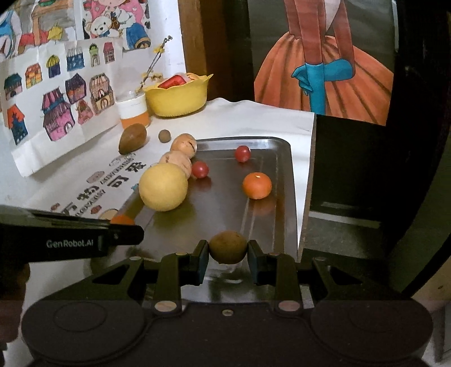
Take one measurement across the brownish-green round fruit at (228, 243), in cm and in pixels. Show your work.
True size ~ 2.3 cm
Endpoints: (228, 230), (228, 264)
Apparent size = 264 - 230 = 34 px
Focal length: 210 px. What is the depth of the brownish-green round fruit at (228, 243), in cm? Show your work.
Depth = focal length * true size / apparent size = 210 * 2.3 / 34 = 14.2 cm
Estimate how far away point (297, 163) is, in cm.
31.4
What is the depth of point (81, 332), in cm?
3.6
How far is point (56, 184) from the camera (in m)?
0.34
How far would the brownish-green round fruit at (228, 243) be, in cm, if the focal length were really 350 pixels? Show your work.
Depth = focal length * true size / apparent size = 350 * 2.3 / 34 = 23.7 cm
